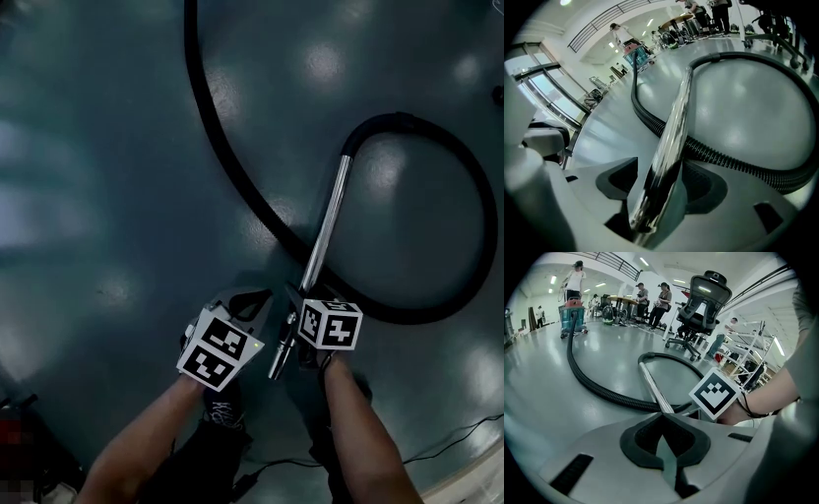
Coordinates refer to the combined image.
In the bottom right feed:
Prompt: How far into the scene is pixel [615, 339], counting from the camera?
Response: About 0.690 m from the camera.

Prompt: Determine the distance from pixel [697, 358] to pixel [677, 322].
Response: ~3.700 m

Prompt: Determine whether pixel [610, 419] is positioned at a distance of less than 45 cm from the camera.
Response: yes

